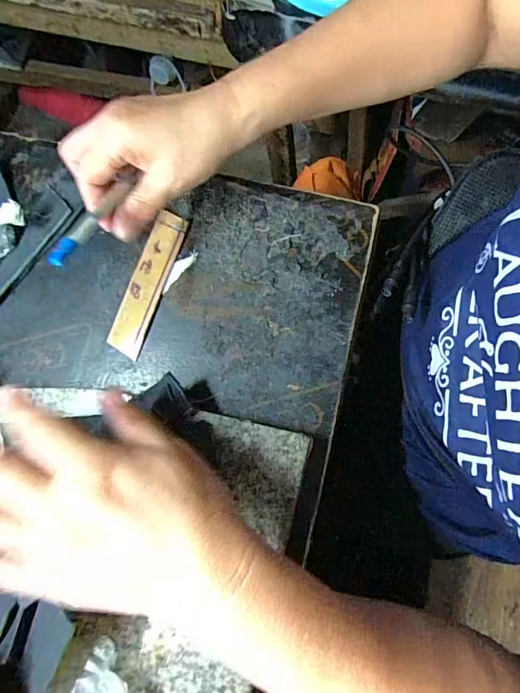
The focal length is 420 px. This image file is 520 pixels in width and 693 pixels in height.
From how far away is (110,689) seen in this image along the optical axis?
10.34 inches

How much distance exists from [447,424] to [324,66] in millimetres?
266

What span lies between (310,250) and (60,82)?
3.863 feet

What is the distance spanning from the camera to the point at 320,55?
272mm

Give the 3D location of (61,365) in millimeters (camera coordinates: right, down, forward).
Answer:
(-141, 12, 351)

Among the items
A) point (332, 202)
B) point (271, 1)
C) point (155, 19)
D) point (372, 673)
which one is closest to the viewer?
point (372, 673)

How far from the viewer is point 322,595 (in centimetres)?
22.4

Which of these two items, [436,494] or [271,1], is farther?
[271,1]

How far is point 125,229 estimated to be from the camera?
1.017 ft

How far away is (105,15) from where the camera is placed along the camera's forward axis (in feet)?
2.762

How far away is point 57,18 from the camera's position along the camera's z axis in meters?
0.880

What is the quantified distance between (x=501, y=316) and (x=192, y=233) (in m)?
0.241

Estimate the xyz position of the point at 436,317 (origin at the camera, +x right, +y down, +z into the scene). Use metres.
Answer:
(0.139, -0.023, 0.306)

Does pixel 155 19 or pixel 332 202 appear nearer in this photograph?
pixel 332 202

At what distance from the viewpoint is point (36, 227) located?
374mm

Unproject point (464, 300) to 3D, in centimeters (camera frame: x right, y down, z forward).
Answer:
(15.3, -3.5, 28.8)

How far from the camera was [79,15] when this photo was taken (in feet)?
2.814

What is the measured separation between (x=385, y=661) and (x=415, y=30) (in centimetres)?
37.9

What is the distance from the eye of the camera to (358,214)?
0.329 m

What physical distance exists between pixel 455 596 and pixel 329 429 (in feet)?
1.186

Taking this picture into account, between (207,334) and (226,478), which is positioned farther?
(207,334)

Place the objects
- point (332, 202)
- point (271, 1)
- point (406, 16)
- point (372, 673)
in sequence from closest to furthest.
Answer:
point (372, 673), point (406, 16), point (332, 202), point (271, 1)

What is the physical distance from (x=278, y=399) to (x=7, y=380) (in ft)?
0.668
